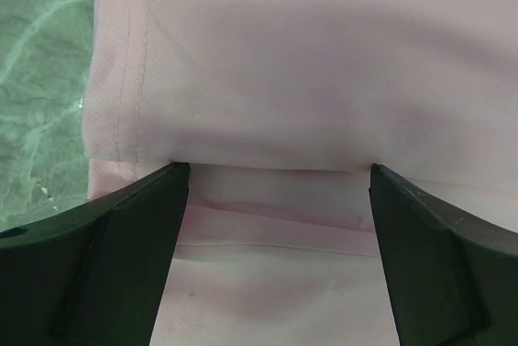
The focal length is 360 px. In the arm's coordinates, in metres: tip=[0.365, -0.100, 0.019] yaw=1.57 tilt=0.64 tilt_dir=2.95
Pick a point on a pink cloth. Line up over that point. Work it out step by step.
Pink cloth: at (286, 48)
Going straight down, the gripper lands at: (277, 167)
Gap right in the image: about 0.004 m
Gap up in the image: about 0.050 m
Image right, in the arm's axes = (cos(yaw), sin(yaw)) = (cos(1.57), sin(1.57)) = (0.001, 1.000)
Image up, in the arm's axes = (-sin(yaw), cos(yaw)) = (-1.000, 0.001)
Move = gap right * image right + gap up * image up = 0.004 * (0.001, 1.000) + 0.050 * (-1.000, 0.001) = (-0.050, 0.004) m
New position = tip + move = (0.365, -0.100) + (-0.050, 0.004) = (0.315, -0.096) m
Distance to move = sqrt((-0.050)^2 + 0.004^2) = 0.050 m
Lined up already (within 0.02 m)? 0.050 >= 0.02, so no
